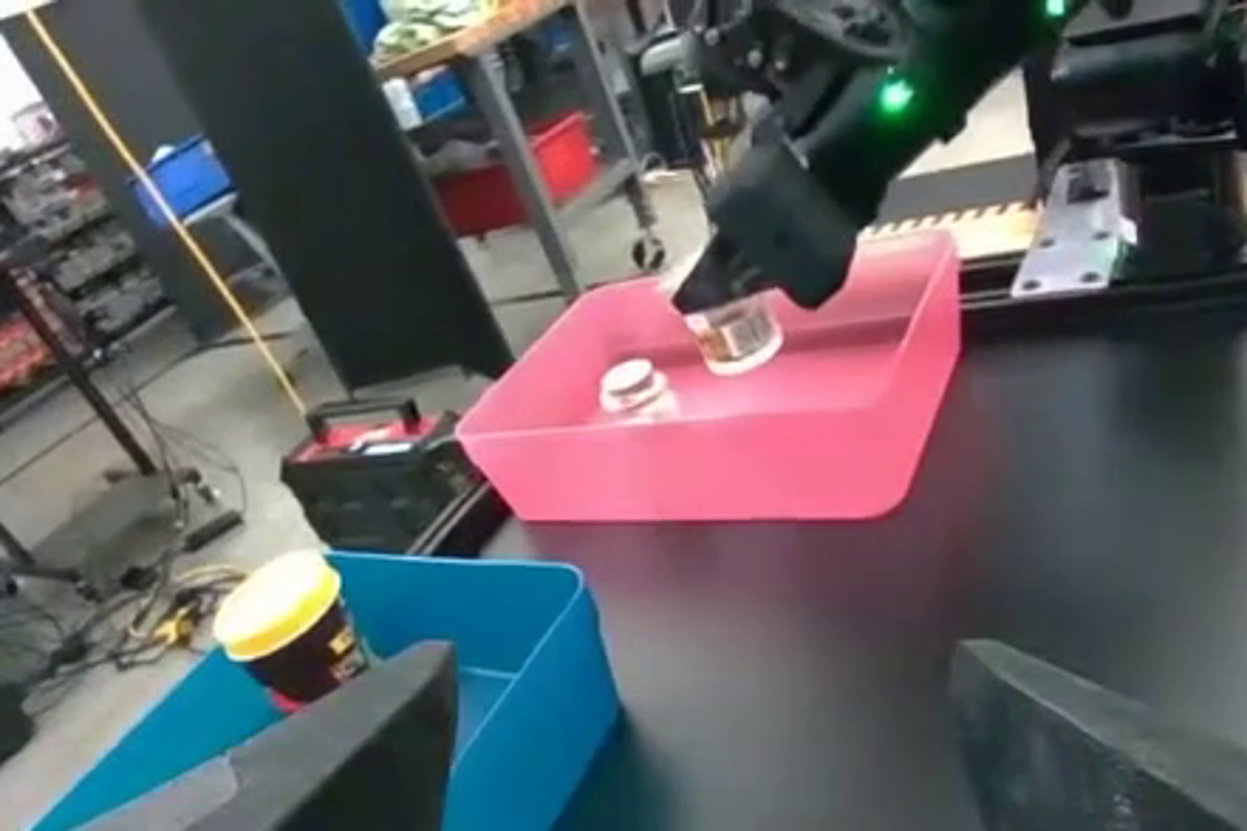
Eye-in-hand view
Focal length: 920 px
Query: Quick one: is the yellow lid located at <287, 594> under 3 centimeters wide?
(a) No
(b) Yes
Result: a
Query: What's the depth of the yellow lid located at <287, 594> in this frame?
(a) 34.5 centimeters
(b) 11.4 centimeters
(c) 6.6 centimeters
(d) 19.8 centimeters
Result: a
